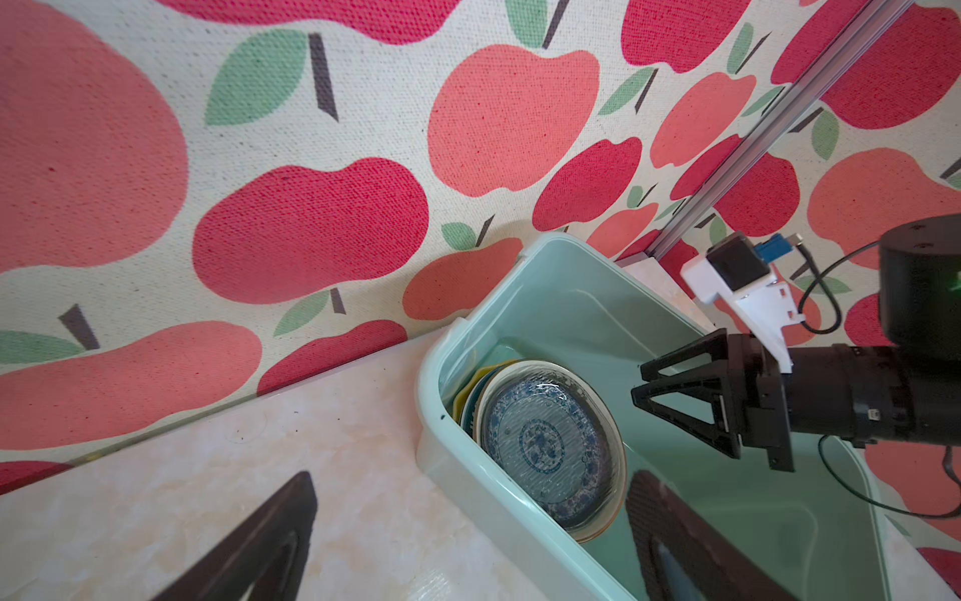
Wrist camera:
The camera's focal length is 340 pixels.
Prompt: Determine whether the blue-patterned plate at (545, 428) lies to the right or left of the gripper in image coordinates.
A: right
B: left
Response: A: right

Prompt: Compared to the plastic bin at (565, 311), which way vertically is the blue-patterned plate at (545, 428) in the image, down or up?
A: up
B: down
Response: B: down

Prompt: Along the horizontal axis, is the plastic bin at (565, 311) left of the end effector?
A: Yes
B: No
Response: B: No

